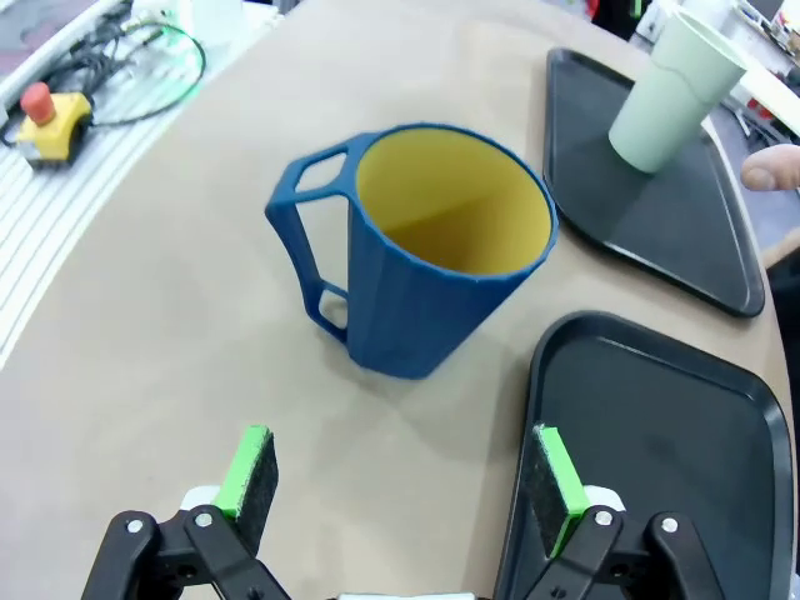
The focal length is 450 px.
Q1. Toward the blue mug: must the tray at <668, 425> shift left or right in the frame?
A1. left

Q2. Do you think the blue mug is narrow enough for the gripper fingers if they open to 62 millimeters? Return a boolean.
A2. false

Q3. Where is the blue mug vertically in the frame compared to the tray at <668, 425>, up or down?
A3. up

